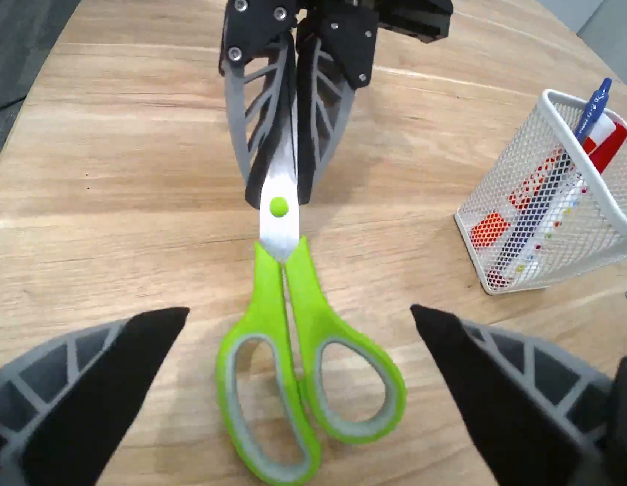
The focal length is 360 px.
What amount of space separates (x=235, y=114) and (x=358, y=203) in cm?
12.9

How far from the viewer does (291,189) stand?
6.19 inches

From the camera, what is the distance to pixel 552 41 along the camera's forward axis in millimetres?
621

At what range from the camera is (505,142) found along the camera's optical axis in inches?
13.87

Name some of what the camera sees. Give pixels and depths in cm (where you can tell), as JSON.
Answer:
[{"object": "scissors", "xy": [292, 320]}, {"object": "white mesh pen holder", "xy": [599, 238]}, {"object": "white marker", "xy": [609, 152], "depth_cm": 21.0}, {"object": "blue pen", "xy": [595, 112], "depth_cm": 19.1}]

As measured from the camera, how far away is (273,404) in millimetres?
172

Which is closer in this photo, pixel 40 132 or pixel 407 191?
pixel 40 132

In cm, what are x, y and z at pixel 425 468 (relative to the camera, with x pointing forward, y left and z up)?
(17.8, -5.8, -11.6)

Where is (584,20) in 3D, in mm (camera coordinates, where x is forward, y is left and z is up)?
(2011, -1828, 1455)

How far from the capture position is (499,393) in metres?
0.073

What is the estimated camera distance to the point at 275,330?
5.88 inches

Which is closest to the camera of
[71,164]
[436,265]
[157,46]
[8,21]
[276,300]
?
[276,300]

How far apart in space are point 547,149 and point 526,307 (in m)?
0.121

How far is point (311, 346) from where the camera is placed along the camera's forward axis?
147mm

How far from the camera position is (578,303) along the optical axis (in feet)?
0.893

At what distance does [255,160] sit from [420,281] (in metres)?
0.139

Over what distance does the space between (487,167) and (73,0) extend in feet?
6.341

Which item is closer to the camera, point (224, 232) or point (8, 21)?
point (224, 232)
